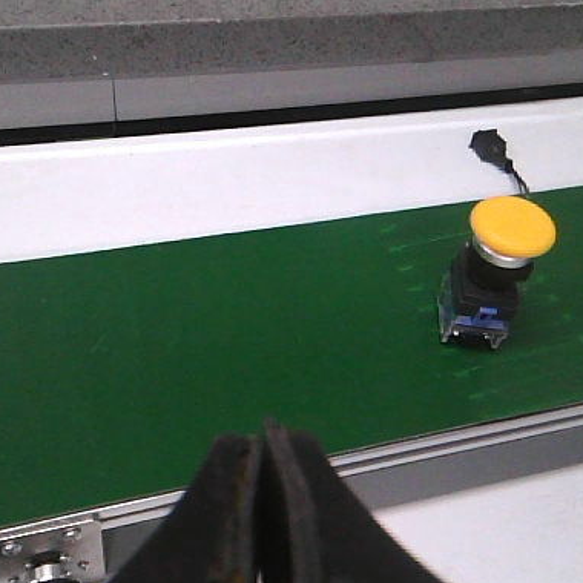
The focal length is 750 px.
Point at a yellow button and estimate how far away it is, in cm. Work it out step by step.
Location: (510, 224)
Edges: (471, 227), (554, 227)
Size in pixels = 554 - 471 = 83 px
Physical size ≈ 3.6 cm
Distance from the camera = focal length × physical size / size in pixels = 750 × 3.6 / 83 = 32.5 cm
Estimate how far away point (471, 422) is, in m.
0.357
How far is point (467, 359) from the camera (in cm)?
38.0
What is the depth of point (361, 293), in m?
0.404
